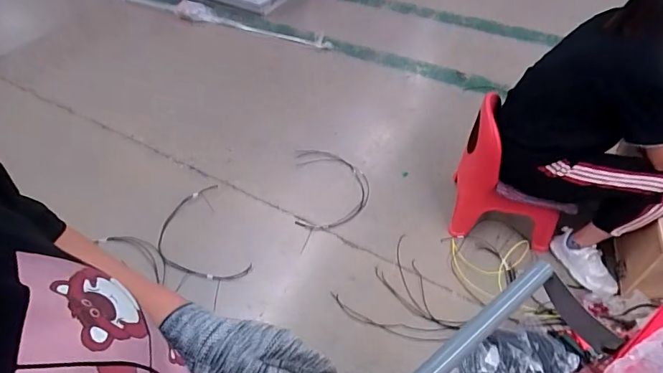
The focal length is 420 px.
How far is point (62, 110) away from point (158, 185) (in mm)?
735

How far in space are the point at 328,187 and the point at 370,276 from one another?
426mm

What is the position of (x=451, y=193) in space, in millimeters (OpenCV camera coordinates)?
(470, 27, 1663)

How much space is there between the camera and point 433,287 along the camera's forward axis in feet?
4.749

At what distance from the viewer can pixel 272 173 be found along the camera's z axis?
5.943 ft

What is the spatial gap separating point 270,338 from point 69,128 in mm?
2107

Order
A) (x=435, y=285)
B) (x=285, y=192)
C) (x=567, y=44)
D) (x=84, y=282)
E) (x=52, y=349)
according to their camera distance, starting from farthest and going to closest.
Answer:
(x=285, y=192)
(x=435, y=285)
(x=567, y=44)
(x=84, y=282)
(x=52, y=349)

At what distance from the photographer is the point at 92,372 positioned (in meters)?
0.204

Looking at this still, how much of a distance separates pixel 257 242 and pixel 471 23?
1.823 m

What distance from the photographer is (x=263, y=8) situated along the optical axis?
2471 mm

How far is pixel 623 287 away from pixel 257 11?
225.2 centimetres

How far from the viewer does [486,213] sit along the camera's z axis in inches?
57.61

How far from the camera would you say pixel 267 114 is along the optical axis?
2029mm

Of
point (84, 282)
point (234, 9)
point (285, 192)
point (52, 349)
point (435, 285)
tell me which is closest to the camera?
point (52, 349)

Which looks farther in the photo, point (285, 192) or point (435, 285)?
point (285, 192)

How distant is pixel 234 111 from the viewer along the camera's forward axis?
2082 mm

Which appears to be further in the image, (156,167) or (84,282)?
(156,167)

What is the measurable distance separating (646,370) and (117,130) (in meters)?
2.172

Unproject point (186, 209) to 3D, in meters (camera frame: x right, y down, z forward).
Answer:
(-0.589, 0.095, 1.732)

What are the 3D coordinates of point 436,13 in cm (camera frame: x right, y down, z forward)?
(62.0, -101.8, 250.5)

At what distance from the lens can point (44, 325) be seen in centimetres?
20.1

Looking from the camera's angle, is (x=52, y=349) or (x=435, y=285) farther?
(x=435, y=285)

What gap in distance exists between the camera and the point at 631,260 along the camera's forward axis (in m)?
1.406
